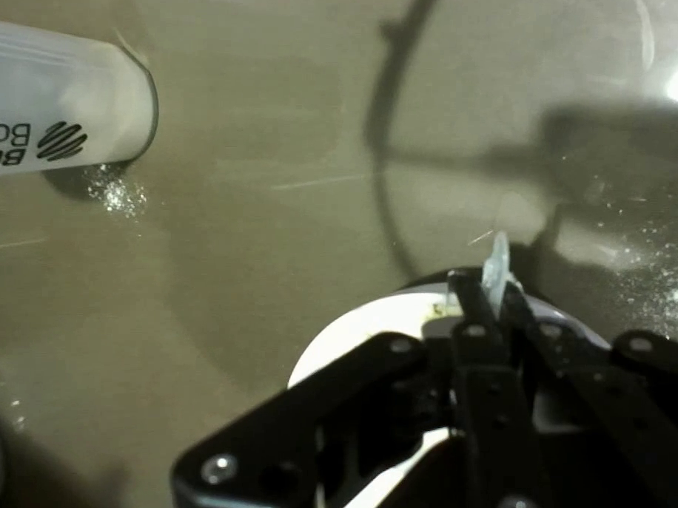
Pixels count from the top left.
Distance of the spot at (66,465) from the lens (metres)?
0.487 metres.
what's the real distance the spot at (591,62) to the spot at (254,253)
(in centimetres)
20.3 centimetres.
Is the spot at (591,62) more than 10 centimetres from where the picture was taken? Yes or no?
Yes.
